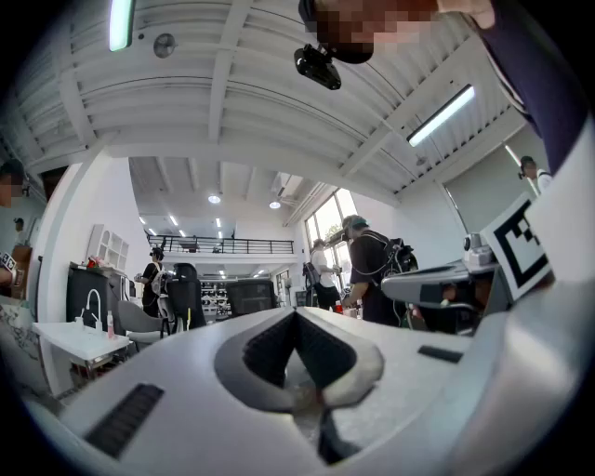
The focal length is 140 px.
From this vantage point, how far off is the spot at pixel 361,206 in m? 3.96 metres
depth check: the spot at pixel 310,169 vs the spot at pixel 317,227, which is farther The spot at pixel 317,227
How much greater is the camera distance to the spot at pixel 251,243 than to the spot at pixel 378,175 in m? 4.15 metres
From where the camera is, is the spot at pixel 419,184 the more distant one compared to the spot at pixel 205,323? Yes
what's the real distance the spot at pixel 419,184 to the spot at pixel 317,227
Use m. 4.38 metres
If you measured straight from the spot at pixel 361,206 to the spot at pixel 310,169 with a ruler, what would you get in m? 2.73 metres
